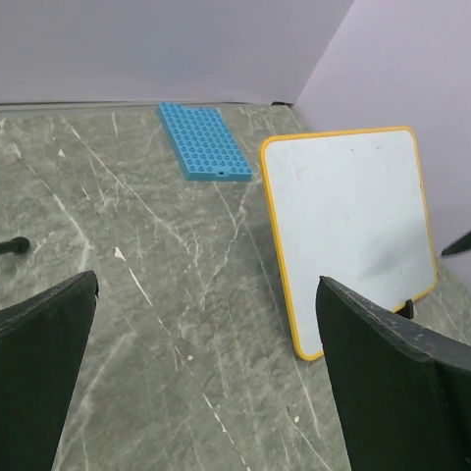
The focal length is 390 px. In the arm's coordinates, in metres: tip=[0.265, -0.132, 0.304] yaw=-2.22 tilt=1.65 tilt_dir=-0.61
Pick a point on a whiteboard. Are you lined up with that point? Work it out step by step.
Whiteboard: at (344, 191)
Spot straight below the gripper: (102, 467)
Error right in the picture ≈ 0.234 m
Error up in the picture ≈ 0.327 m
Picture right, in the arm's axes = (cos(yaw), sin(yaw)) = (cos(-2.22), sin(-2.22)) = (-0.605, -0.797)
Picture up, in the arm's axes = (-sin(yaw), cos(yaw)) = (0.797, -0.605)
Move = error right × picture right + error up × picture up = 0.234 × (-0.605, -0.797) + 0.327 × (0.797, -0.605) = (0.119, -0.384) m
New position = tip + move = (0.265, -0.132) + (0.119, -0.384) = (0.384, -0.516) m
Length of the move = √(0.119² + (-0.384)²) = 0.402 m
Lined up (within 0.02 m)? 0.402 ≥ 0.02, so no
